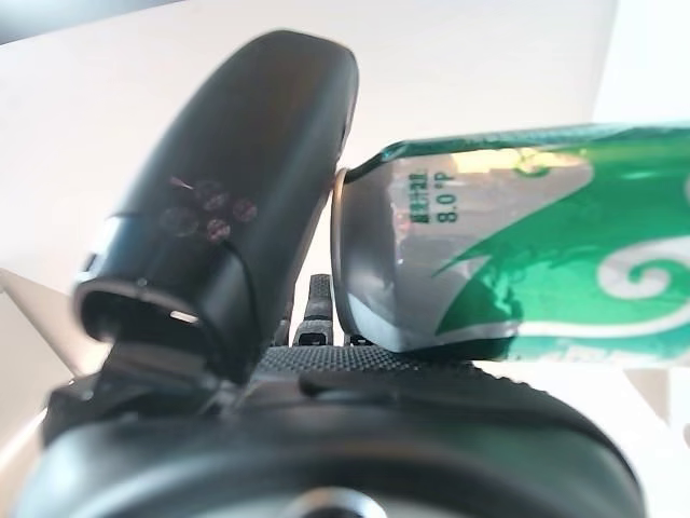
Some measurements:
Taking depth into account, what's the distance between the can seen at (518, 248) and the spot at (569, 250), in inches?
0.4 in
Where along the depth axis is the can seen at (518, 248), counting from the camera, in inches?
2.7 in
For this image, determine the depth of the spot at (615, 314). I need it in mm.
67 mm
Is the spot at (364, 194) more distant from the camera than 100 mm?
No
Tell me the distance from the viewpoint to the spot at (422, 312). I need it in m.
0.077 m
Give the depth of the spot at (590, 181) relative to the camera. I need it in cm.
6.6 cm
